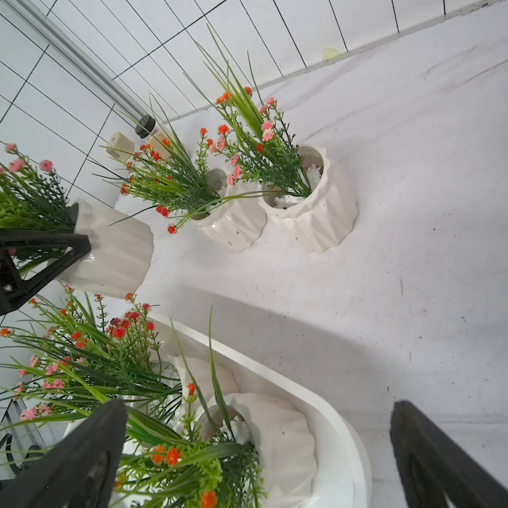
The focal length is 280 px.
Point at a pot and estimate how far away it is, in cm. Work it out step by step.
Position in the image: (317, 223)
Opposite edges: (283, 231), (341, 172)
Size in pixels = √((341 - 283)² + (231 - 172)²) = 83 px
True size ≈ 8.0 cm
Distance from the camera = focal length × true size / size in pixels = 280 × 8.0 / 83 = 27.0 cm
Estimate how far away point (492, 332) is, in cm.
21.6
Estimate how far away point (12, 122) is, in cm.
63.5
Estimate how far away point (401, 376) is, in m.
0.239
